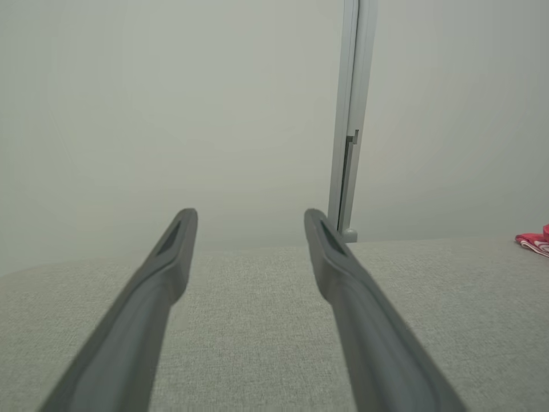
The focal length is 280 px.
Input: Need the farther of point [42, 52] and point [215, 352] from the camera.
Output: point [42, 52]
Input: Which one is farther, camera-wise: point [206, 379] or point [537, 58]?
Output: point [537, 58]
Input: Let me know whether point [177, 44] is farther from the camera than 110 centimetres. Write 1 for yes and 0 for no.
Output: 0
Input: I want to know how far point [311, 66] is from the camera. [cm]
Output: 61.3 centimetres
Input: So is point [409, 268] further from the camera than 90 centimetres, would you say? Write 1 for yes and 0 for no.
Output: 0
